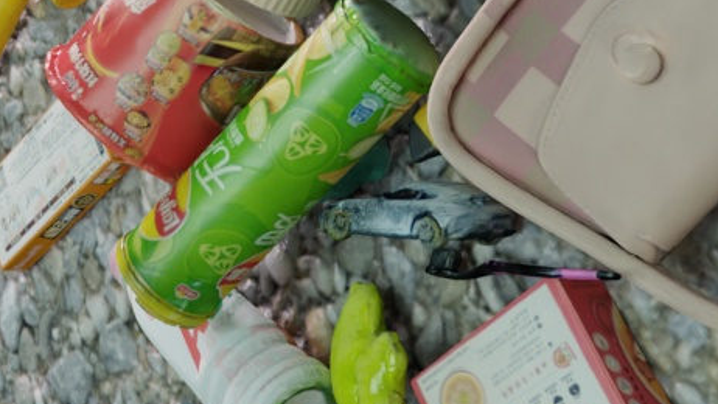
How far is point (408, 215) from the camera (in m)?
0.78
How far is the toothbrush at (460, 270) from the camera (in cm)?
72.8
